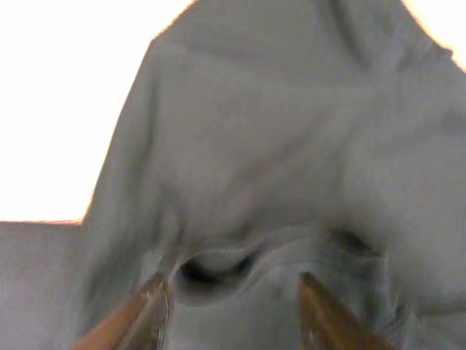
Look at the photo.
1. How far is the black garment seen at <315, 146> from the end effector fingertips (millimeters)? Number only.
135
